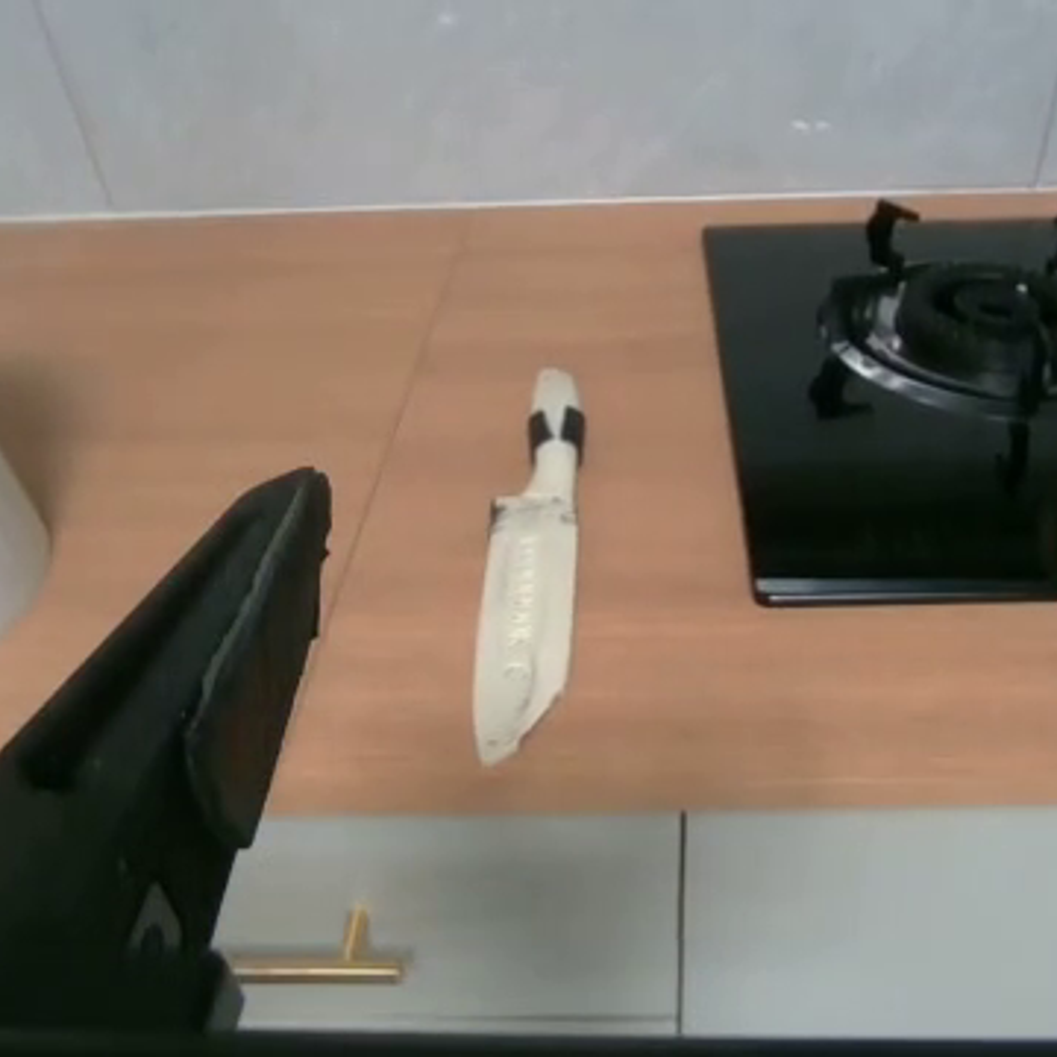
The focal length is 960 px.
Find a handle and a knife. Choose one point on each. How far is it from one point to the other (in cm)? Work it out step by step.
Handle: at (556, 424), depth ≈ 50.3 cm
Knife: at (524, 635), depth ≈ 39.8 cm
Difference in the image plane ≈ 9.8 cm
Depth difference = 50.3 − 39.8 = 10.5 cm
Total distance = √(difference in the image plane² + depth difference²) = √(9.8² + 10.5²) = 14.4 cm
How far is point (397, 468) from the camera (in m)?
0.50
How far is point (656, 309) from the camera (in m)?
0.63
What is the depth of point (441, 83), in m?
0.81
